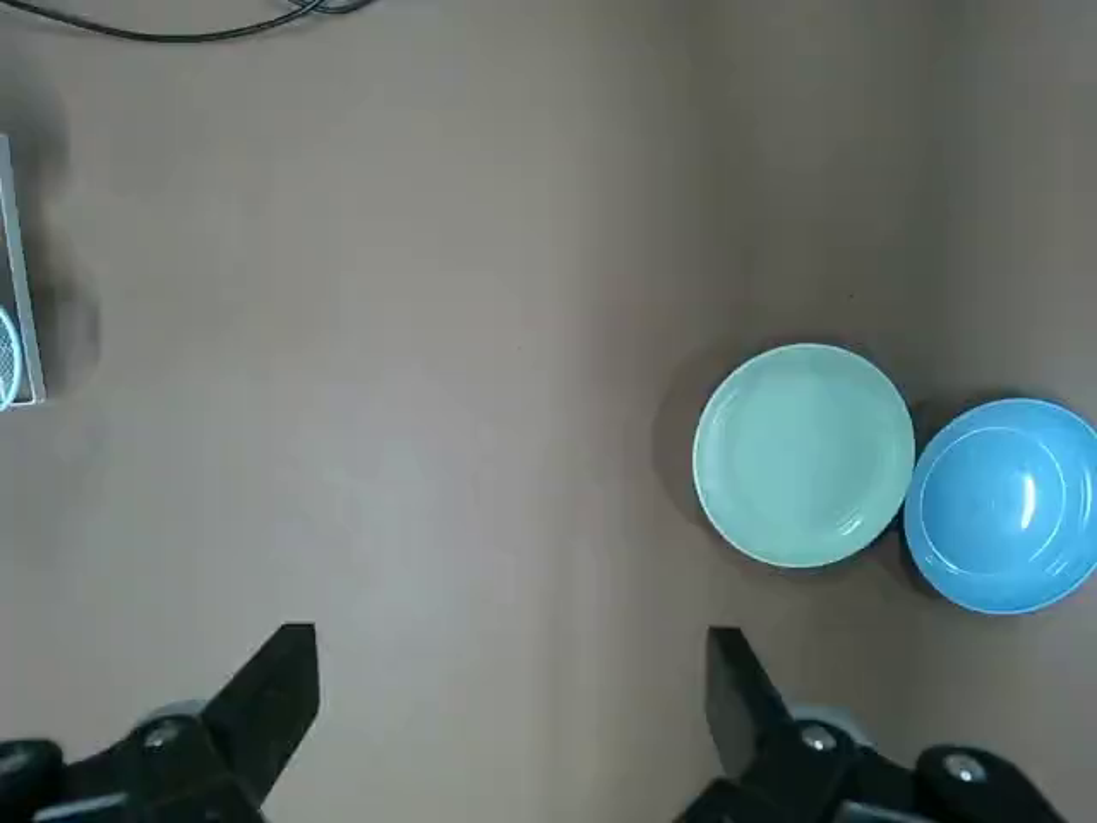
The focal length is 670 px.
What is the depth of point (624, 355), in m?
0.59
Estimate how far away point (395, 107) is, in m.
0.56
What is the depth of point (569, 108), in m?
0.57
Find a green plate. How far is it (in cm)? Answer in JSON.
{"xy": [806, 436], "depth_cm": 59.4}
